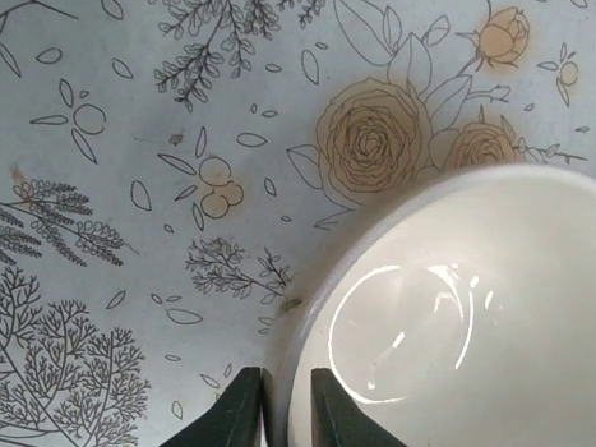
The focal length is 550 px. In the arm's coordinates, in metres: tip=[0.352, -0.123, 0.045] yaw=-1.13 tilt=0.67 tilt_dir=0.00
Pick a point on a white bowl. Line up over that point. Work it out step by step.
White bowl: pixel (484, 309)
Going straight down, the gripper lands at: (257, 333)
Offset right in the image ≈ 0.074 m
Offset up in the image ≈ 0.006 m
Image right, in the arm's axes = (cos(yaw), sin(yaw)) = (cos(-1.13), sin(-1.13)) = (0.427, -0.904)
Image up, in the arm's axes = (-sin(yaw), cos(yaw)) = (0.904, 0.427)
Move = offset right * image right + offset up * image up = 0.074 * (0.427, -0.904) + 0.006 * (0.904, 0.427) = (0.037, -0.064) m
New position = tip + move = (0.352, -0.123) + (0.037, -0.064) = (0.389, -0.187) m
Length of the move = sqrt(0.037^2 + (-0.064)^2) = 0.074 m
Already lined up (within 0.02 m)? 0.074 >= 0.02, so no
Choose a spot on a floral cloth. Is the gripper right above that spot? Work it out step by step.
Floral cloth: pixel (29, 258)
Going straight down, the gripper lands at: (257, 333)
Offset right in the image ≈ -0.066 m
Offset up in the image ≈ 0.029 m
Image right, in the arm's axes = (cos(yaw), sin(yaw)) = (cos(-1.13), sin(-1.13)) = (0.427, -0.904)
Image up, in the arm's axes = (-sin(yaw), cos(yaw)) = (0.904, 0.427)
Move = offset right * image right + offset up * image up = -0.066 * (0.427, -0.904) + 0.029 * (0.904, 0.427) = (-0.002, 0.072) m
New position = tip + move = (0.352, -0.123) + (-0.002, 0.072) = (0.350, -0.051) m
Length of the move = sqrt((-0.002)^2 + 0.072^2) = 0.072 m
Lined up (within 0.02 m)? 0.072 >= 0.02, so no
